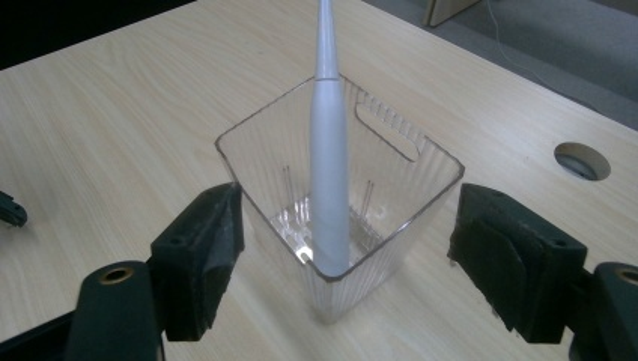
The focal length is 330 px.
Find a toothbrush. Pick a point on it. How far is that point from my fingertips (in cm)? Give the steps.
Where the fingertips would meet: at (344, 199), depth ~ 11.2 cm
Toothbrush: at (328, 173), depth ~ 19.9 cm
Forward = object depth - fingertip depth = 19.9 - 11.2 = 8.7 cm
Right of the fingertips ~ -0.3 cm
Down from the fingertips ~ -1.1 cm
Total distance = sqrt(forward**2 + right**2 + down**2) = sqrt(8.7**2 + (-0.3)**2 + (-1.1)**2) = 8.8 cm
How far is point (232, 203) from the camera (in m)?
0.090
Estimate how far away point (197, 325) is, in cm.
6.9
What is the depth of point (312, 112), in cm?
20.2
